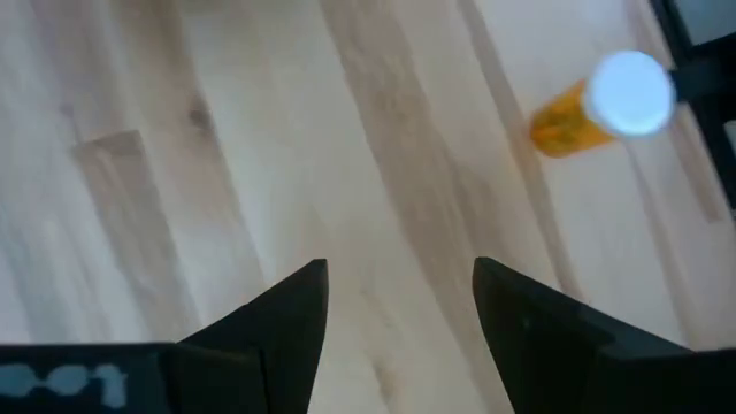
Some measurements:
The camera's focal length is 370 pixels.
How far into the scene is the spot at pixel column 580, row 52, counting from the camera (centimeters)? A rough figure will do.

27 cm

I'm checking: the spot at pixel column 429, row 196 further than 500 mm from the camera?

No

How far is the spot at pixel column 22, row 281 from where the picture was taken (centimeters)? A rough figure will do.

20 cm

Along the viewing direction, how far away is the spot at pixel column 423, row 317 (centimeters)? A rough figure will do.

23 cm

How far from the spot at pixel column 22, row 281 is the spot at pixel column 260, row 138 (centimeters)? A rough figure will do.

15 cm

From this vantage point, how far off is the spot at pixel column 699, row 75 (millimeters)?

269 mm

